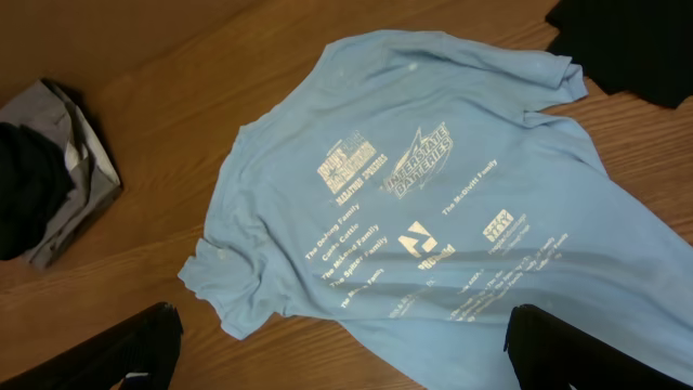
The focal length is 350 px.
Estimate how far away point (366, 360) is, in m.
0.47
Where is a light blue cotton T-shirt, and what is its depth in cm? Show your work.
Position in the image: (419, 209)
Opposite edges: (210, 206), (653, 214)
Size in pixels = sqrt((653 - 210)^2 + (214 - 206)^2) = 443 px
Actual size ≈ 60.6 cm
Depth = focal length * actual size / size in pixels = 350 * 60.6 / 443 = 47.9 cm
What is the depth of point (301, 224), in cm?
53.3
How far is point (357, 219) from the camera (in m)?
0.51
